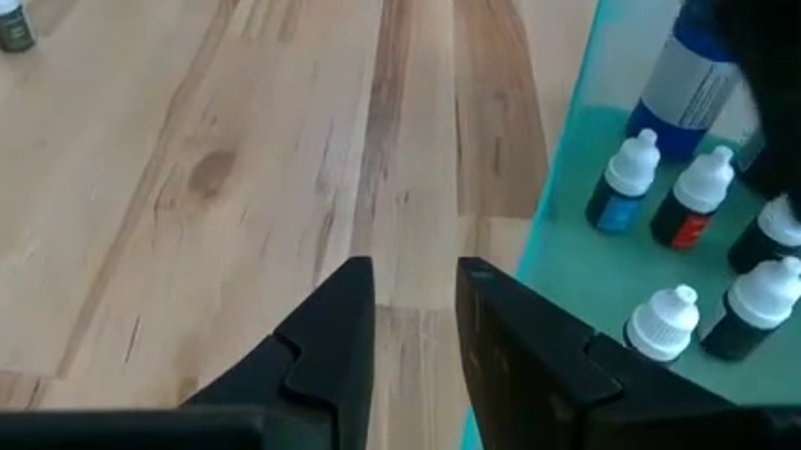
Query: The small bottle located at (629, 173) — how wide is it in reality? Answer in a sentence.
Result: Width-wise, the small bottle located at (629, 173) comes in at 1.7 centimetres.
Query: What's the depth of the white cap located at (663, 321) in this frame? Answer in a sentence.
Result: From the lens, the white cap located at (663, 321) is about 19.1 centimetres away.
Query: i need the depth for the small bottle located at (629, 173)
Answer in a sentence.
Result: The range from the camera to the small bottle located at (629, 173) is 23.9 centimetres.
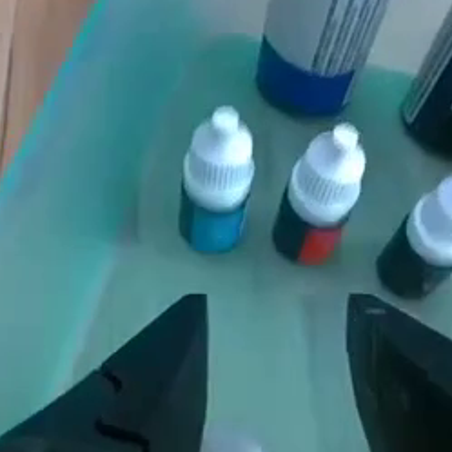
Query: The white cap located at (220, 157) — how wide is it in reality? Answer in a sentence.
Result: Width-wise, the white cap located at (220, 157) comes in at 1.6 centimetres.
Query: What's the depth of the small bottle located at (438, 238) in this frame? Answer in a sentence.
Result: From the lens, the small bottle located at (438, 238) is about 14.5 centimetres away.
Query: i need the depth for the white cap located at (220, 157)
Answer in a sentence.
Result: The range from the camera to the white cap located at (220, 157) is 14.1 centimetres.
